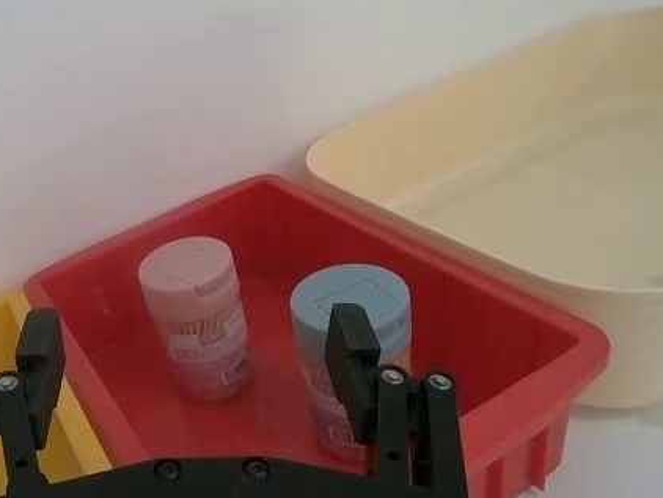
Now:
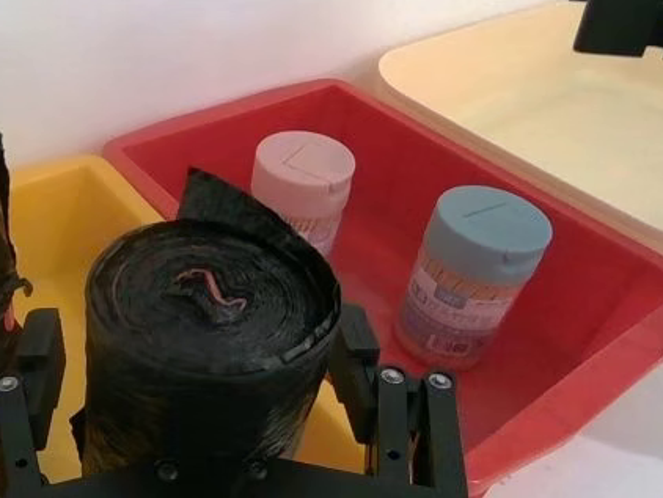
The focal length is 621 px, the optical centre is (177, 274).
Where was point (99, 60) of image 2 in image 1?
out of view
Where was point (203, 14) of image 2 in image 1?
[96, 150]
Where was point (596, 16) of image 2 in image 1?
moved
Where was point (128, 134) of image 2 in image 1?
[48, 267]
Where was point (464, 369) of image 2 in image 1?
hidden
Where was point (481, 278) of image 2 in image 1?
hidden
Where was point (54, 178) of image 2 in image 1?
out of view
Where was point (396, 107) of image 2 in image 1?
[319, 191]
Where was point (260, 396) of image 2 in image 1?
on the gripper
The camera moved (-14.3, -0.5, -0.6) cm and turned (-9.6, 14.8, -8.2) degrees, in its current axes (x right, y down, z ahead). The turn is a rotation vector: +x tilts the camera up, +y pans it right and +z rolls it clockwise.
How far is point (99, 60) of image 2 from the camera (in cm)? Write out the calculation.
Match in image 1: out of view, so can't triangulate
Depth by eye ≈ 32.2 cm
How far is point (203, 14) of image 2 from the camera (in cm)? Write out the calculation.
Match in image 1: (96, 150)
Lens distortion: small
With the camera's turn undone = (96, 150) rotated by (9.6, -14.8, 8.2) degrees = (-56, 0)
Parallax in x = -56 − 203 = -259 px
Pixels from centre = -56 − 177 = -233 px
Depth = (focal length × move right − pixels from centre × move ahead) / parallax = (621 × (-14.3) − (-233) × (-0.6)) / (-259) = (-8880.3 − 139.8) / (-259) = -9020.1 / (-259) = 34.8 cm
